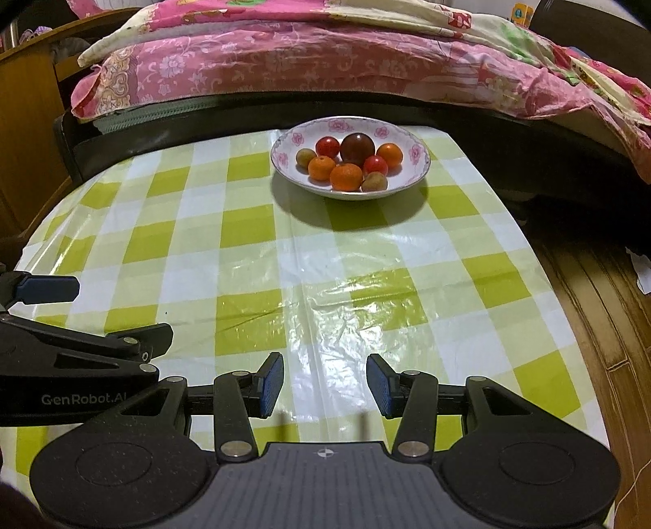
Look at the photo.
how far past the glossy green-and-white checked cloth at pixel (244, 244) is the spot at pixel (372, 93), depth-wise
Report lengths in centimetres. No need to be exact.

10 centimeters.

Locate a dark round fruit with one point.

(357, 149)

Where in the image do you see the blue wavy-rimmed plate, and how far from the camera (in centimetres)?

No blue wavy-rimmed plate visible.

